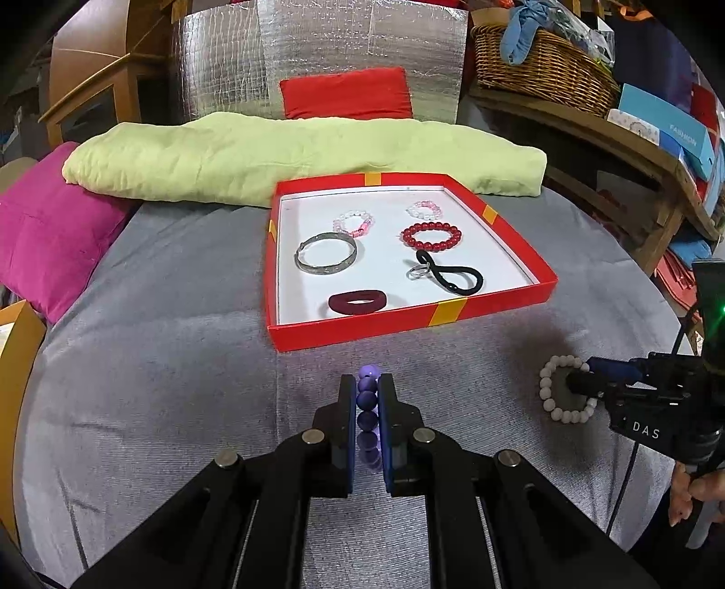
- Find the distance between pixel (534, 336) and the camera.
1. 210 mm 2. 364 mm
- 1.
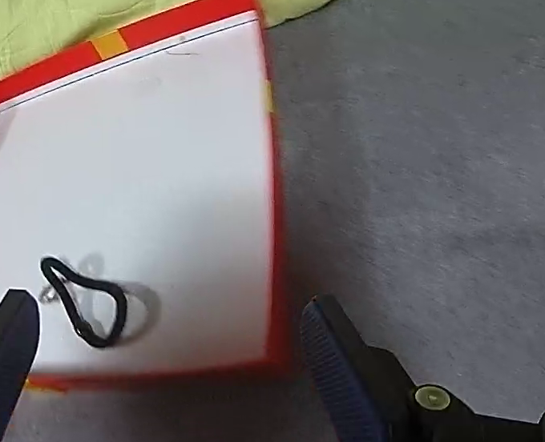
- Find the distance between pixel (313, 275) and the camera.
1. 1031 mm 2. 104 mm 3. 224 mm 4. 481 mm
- 3.
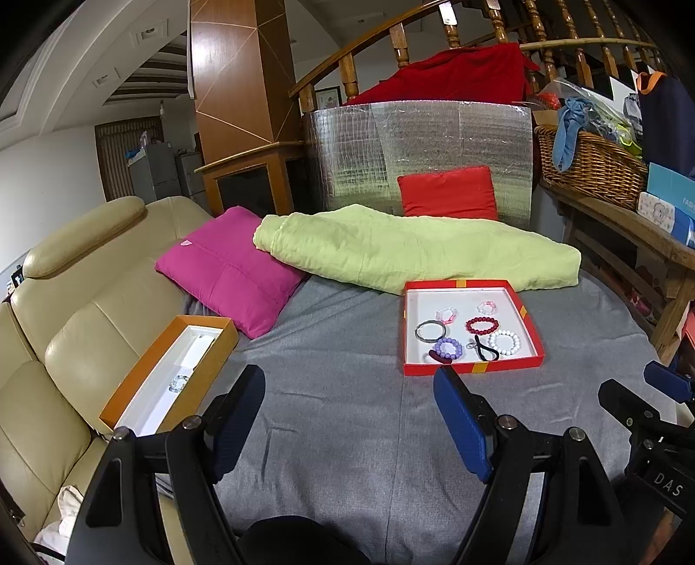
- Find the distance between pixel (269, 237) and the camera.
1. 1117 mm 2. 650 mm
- 2.
